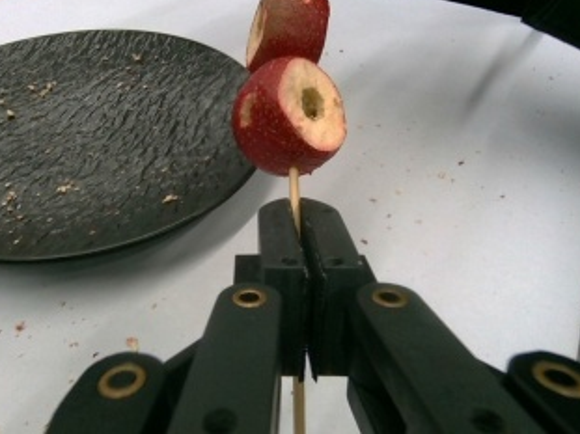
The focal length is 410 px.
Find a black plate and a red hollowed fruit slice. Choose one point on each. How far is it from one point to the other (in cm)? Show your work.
Black plate: at (84, 157), depth ≈ 21.7 cm
Red hollowed fruit slice: at (288, 112), depth ≈ 8.2 cm
Gap in the image plane ≈ 9.8 cm
Depth gap = 21.7 - 8.2 = 13.5 cm
Total distance = √(gap in the image plane² + depth gap²) = √(9.8² + 13.5²) = 16.7 cm
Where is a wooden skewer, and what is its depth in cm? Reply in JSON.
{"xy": [295, 215], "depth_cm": 9.9}
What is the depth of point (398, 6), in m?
0.420
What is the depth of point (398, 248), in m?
0.198
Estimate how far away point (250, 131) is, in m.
0.089
